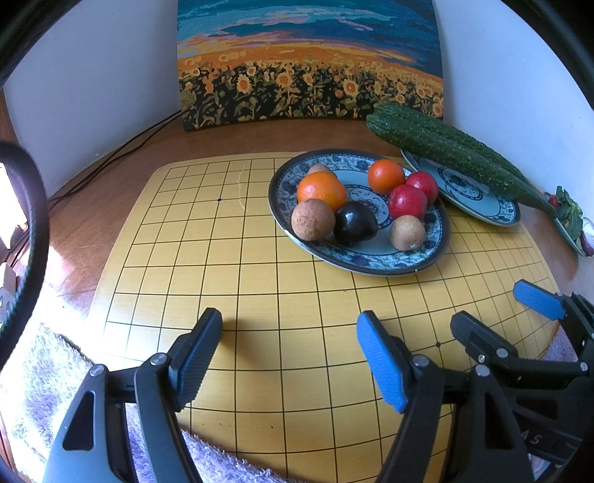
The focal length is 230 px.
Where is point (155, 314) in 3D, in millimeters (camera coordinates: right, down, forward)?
(-87, 44, 118)

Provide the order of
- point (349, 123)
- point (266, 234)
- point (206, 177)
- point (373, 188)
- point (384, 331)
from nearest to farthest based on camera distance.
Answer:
point (384, 331) < point (266, 234) < point (373, 188) < point (206, 177) < point (349, 123)

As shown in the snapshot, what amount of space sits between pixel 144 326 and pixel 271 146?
233 mm

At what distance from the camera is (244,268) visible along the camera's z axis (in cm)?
14.4

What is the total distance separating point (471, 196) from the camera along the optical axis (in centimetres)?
20.8

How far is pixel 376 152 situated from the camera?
267mm

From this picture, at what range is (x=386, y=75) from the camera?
30.9cm

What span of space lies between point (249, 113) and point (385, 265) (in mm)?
307

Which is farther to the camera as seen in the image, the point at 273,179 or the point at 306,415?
the point at 273,179

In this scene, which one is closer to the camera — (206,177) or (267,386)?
(267,386)

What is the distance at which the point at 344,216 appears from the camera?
0.444 ft

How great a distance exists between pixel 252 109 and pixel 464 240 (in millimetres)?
332

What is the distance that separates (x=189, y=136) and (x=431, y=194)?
32.5 cm

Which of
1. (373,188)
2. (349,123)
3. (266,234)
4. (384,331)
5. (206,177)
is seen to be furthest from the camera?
(349,123)

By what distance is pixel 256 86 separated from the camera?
0.296 meters

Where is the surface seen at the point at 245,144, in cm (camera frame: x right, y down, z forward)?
(-6.4, -12.2, 26.8)

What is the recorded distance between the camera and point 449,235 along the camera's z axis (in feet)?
0.485

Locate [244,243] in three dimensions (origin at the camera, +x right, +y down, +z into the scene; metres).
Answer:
(-0.036, 0.002, 0.157)

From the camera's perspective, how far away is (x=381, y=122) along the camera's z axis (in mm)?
209

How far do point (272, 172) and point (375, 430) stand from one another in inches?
8.63

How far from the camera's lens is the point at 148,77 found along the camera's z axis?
270mm

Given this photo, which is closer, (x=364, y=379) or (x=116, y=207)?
(x=364, y=379)

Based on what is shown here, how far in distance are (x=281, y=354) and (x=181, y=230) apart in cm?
11.9
